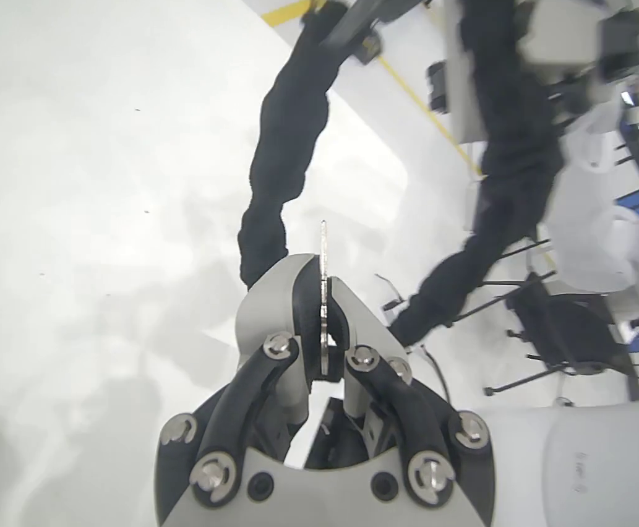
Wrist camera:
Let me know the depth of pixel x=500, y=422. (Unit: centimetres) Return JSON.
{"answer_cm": 38.3}
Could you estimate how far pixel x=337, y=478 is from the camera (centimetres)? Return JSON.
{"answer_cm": 5.8}
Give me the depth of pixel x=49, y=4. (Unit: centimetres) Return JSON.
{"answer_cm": 32.6}
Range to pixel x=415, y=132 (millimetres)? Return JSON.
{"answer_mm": 2357}
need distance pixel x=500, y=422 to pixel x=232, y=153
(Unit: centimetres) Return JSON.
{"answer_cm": 51.5}
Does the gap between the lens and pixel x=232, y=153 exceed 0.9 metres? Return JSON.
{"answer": false}
